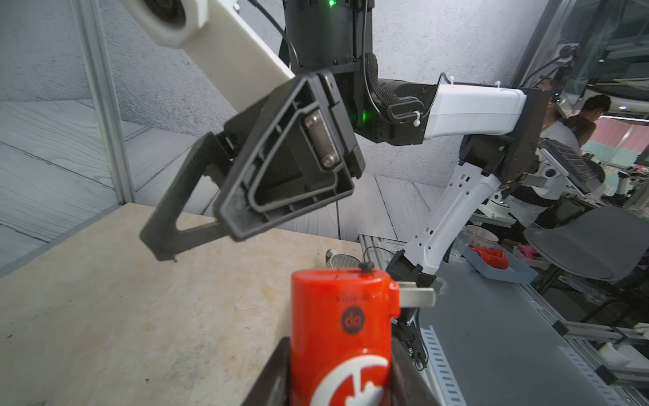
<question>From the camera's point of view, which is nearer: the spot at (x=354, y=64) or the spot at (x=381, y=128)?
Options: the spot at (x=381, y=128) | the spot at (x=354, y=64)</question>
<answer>the spot at (x=354, y=64)</answer>
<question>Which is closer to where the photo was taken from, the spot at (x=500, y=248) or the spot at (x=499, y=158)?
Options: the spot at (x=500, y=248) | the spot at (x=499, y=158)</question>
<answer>the spot at (x=499, y=158)</answer>
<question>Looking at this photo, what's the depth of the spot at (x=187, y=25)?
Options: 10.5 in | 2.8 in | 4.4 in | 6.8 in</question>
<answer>4.4 in</answer>
